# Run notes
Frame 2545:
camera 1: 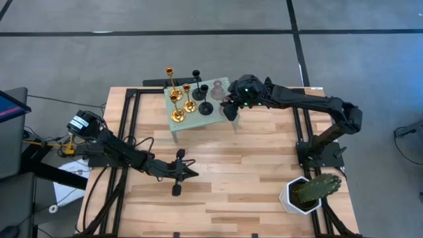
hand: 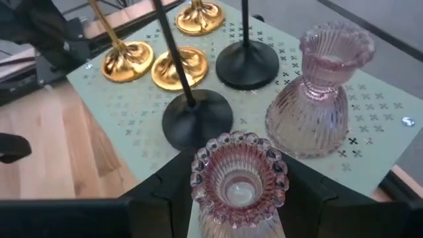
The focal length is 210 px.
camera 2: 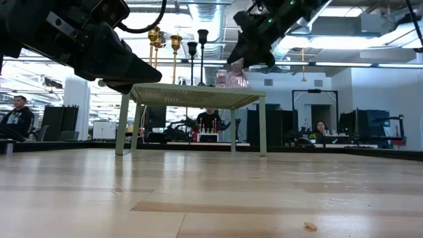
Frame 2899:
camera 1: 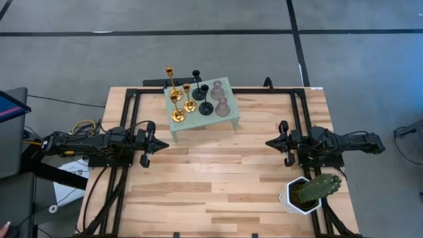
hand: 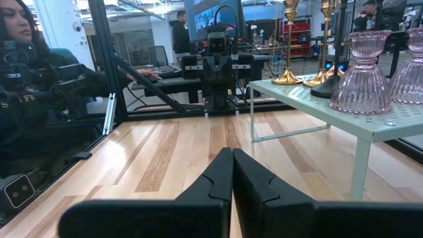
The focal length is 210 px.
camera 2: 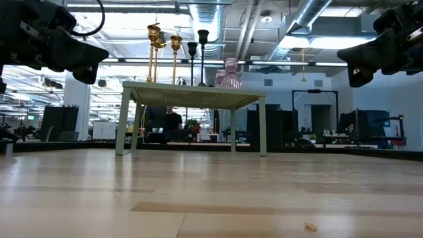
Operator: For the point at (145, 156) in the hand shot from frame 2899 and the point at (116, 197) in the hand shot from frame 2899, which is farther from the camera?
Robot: The point at (145, 156) in the hand shot from frame 2899
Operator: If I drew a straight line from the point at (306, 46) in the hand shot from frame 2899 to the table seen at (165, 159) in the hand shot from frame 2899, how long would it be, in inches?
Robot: Around 212.4 inches
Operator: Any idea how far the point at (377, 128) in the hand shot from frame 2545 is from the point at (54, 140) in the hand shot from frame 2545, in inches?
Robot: Around 19.5 inches
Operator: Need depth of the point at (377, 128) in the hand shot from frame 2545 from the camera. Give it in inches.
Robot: Around 7.0 inches
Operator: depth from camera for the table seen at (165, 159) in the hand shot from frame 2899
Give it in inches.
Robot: Around 19.5 inches
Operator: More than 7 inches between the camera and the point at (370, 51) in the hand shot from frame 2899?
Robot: Yep
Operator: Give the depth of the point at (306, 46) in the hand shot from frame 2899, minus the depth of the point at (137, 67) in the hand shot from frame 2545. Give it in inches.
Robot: 188.2 inches
